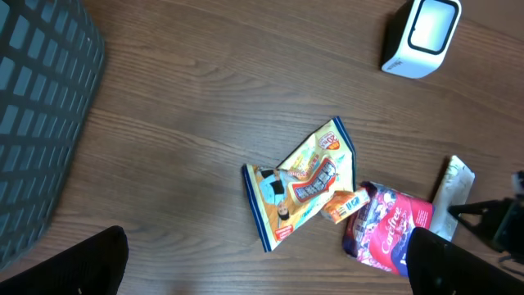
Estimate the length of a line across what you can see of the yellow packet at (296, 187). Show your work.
Actual size ~ 19.6 cm
Opposite edges: (252, 211), (355, 156)
Size in the image = sqrt((355 - 252)**2 + (211 - 156)**2) = 117 px
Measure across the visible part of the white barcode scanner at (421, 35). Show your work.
Actual size ~ 10.8 cm
Opposite edges: (387, 27), (448, 42)
Size in the image = sqrt((448 - 387)**2 + (42 - 27)**2) = 63 px
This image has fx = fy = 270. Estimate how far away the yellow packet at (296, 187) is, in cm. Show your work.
Depth = focal length * actual size / size in the image = 270 * 19.6 / 117 = 45.2 cm
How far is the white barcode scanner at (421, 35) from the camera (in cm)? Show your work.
Depth = focal length * actual size / size in the image = 270 * 10.8 / 63 = 46.3 cm
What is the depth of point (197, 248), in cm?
44.0
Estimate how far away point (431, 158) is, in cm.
51.9
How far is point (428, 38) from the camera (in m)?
0.442
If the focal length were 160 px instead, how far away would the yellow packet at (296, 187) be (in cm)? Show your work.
Depth = focal length * actual size / size in the image = 160 * 19.6 / 117 = 26.8 cm
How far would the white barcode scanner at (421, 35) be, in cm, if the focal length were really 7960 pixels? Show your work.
Depth = focal length * actual size / size in the image = 7960 * 10.8 / 63 = 1364.6 cm
